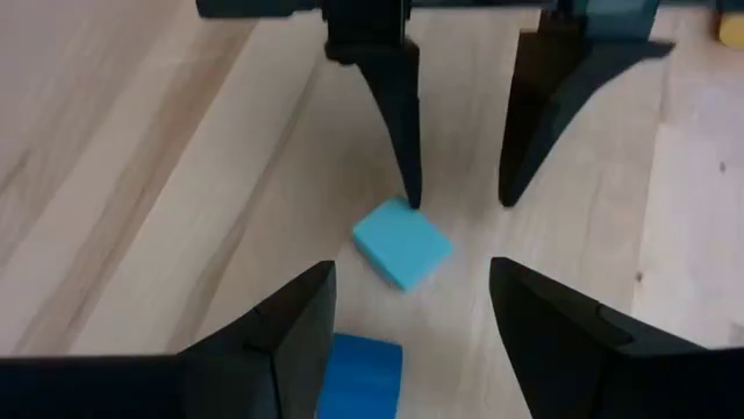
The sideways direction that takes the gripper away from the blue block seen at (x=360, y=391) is right.
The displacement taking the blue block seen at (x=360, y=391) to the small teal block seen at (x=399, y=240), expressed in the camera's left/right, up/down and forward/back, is 1.6 cm right, 5.8 cm up and 2.1 cm forward.
